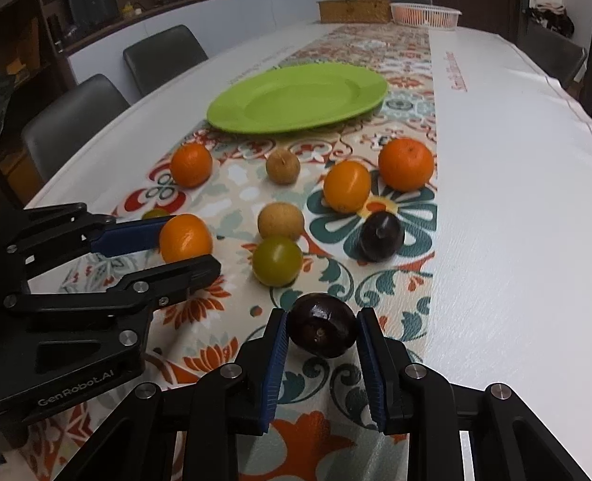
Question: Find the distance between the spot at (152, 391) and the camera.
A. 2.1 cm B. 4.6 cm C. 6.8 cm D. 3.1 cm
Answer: C

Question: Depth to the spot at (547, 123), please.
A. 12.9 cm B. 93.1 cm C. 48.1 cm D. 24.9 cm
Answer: D

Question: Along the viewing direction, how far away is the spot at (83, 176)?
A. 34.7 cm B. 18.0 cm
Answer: A

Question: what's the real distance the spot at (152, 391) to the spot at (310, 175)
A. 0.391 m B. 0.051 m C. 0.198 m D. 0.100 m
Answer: C

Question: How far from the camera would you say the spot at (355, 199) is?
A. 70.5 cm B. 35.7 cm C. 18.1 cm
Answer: C

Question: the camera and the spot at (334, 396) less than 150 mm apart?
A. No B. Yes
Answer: B

